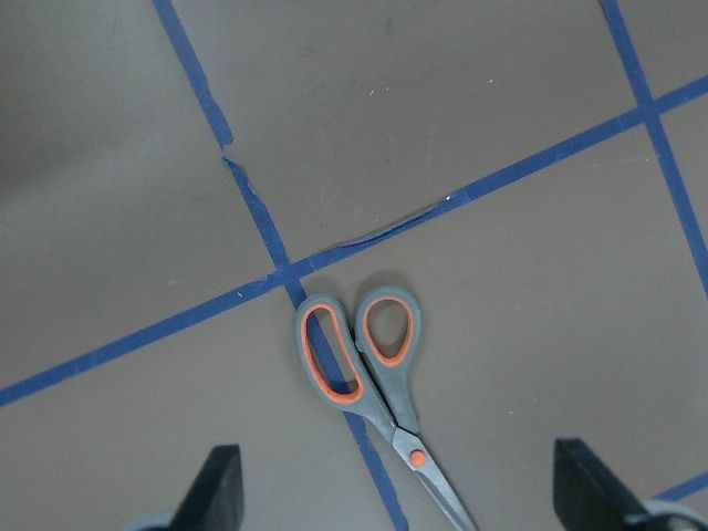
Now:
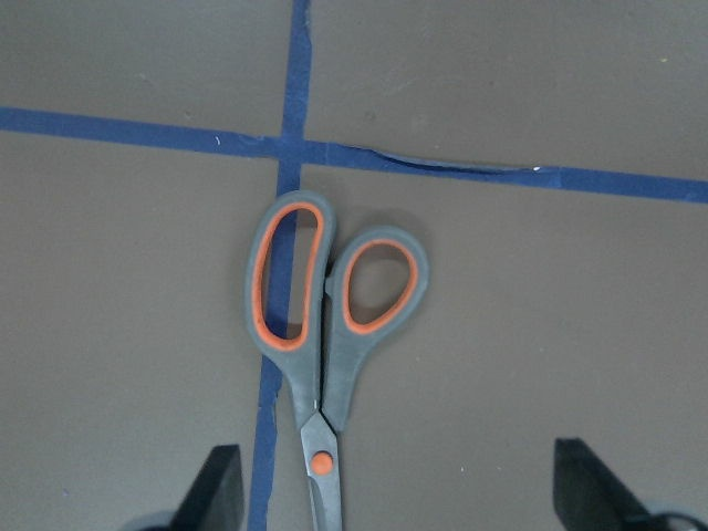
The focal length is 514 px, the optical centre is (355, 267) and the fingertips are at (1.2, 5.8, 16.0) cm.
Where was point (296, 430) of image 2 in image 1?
[389, 446]
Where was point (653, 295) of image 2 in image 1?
[572, 234]
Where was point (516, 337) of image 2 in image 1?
[497, 310]
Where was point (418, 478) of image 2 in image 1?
[485, 433]
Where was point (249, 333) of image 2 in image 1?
[326, 402]
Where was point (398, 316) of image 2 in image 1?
[413, 340]
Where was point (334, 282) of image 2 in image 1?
[361, 342]
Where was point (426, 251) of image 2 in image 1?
[407, 290]
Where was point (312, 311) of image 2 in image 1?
[357, 367]
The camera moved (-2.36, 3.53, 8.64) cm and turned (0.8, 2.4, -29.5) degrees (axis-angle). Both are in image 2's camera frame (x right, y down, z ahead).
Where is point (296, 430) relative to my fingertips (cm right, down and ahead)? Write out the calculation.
In image 1: (389, 446)
Lens distortion: small
With the camera's turn undone = (389, 446) rotated by (-0.8, -2.4, 29.5) degrees = (274, 442)
Shift in x = 274 - 296 = -22 px
Pixels from centre = 274 - 355 = -81 px
Depth = (focal length * move right - pixels from centre * move ahead) / shift = (514 * (-2.36) - (-81) * 8.64) / (-22) = (-1213.04 - (-699.84)) / (-22) = -513.2 / (-22) = 23.3 cm
Right of the camera = (x - centre x) * depth / focal length = (296 - 355) * 23.3 / 514 = -2.7 cm
Down from the camera = (y - centre y) * depth / focal length = (430 - 267) * 23.3 / 514 = 7.4 cm
From the fingertips = (right, down, depth) - fingertips = (-2.7, 7.4, 23.3) - (1.2, 5.8, 16.0) = (-3.9, 1.6, 7.3) cm
Between the fingers? no
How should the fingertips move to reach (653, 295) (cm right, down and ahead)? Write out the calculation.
In image 1: (572, 234)
Lens distortion: small
With the camera's turn undone = (572, 234) rotated by (-0.8, -2.4, 29.5) degrees = (535, 345)
Shift in x = 535 - 653 = -118 px
Pixels from centre = 535 - 355 = 180 px
Depth = (focal length * move right - pixels from centre * move ahead) / shift = (514 * (-2.36) - 180 * 8.64) / (-118) = (-1213.04 - 1555.2) / (-118) = -2768.24 / (-118) = 23.5 cm
Right of the camera = (x - centre x) * depth / focal length = (653 - 355) * 23.5 / 514 = 13.6 cm
Down from the camera = (y - centre y) * depth / focal length = (295 - 267) * 23.5 / 514 = 1.3 cm
From the fingertips = (right, down, depth) - fingertips = (13.6, 1.3, 23.5) - (1.2, 5.8, 16.0) = (12.4, -4.5, 7.5) cm
Between the fingers? no
